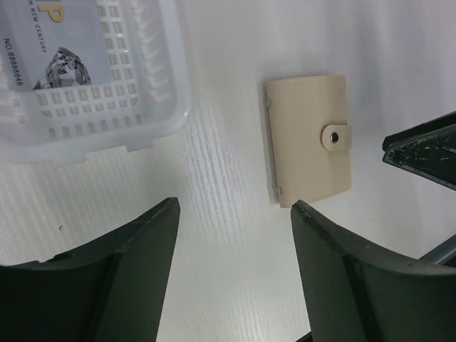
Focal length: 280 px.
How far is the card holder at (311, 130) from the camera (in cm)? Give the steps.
True size ≈ 10.4 cm
Edges: (305, 77), (319, 200)
Size in pixels = √((319 - 305)² + (200 - 77)²) = 124 px
Distance = focal length × true size / size in pixels = 280 × 10.4 / 124 = 23.5 cm
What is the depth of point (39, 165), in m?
0.17
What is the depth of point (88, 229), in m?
0.18
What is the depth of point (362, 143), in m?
0.29
